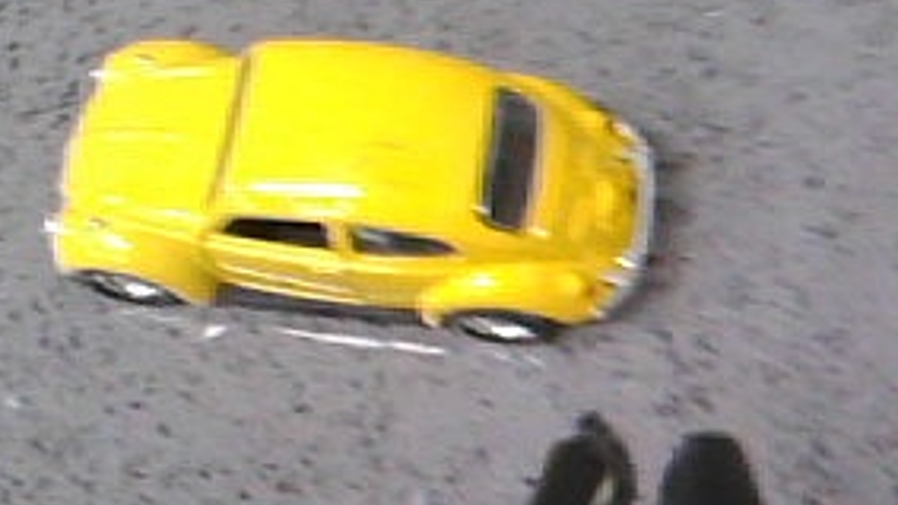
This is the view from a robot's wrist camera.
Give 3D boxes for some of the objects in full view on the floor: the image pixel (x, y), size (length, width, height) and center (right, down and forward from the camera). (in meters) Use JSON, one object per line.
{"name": "yellow toy car", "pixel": [502, 208], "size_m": [0.105, 0.045, 0.036], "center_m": [-0.016, -0.012, 0.288]}

